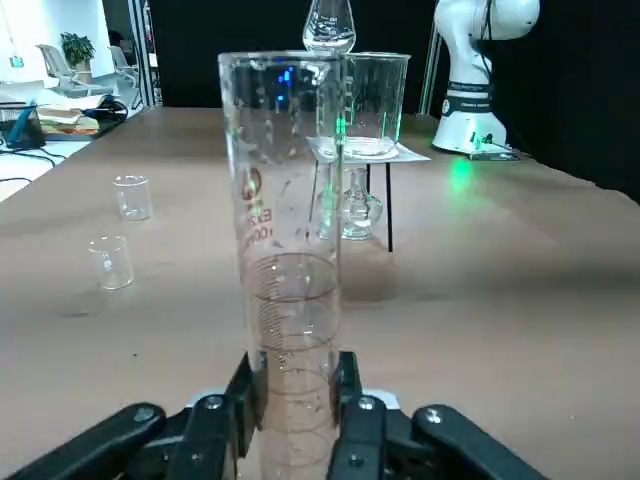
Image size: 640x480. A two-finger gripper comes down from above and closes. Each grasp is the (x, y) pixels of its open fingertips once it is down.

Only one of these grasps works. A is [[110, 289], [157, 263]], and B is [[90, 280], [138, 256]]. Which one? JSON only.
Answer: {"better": "B", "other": "misses"}

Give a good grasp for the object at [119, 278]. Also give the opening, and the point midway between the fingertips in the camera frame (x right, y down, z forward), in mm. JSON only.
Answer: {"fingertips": [[90, 277], [131, 256]], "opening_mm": 54, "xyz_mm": [-240, 24, 441]}

